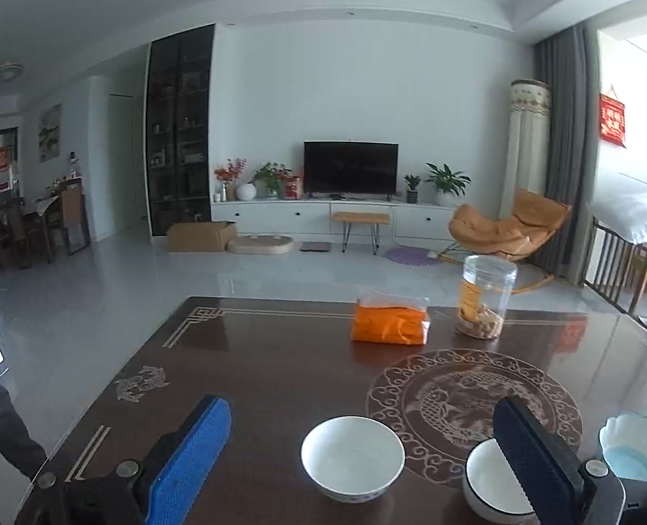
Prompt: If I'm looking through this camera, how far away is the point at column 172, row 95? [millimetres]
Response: 2854 millimetres

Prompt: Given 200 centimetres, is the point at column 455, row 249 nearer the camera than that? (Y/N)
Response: N

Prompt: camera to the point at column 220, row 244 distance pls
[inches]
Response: 113.8 inches

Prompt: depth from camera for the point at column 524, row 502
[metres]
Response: 0.239 metres

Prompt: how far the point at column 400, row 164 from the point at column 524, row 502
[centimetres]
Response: 300.2 centimetres

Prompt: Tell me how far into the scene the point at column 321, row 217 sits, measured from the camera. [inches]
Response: 118.7 inches

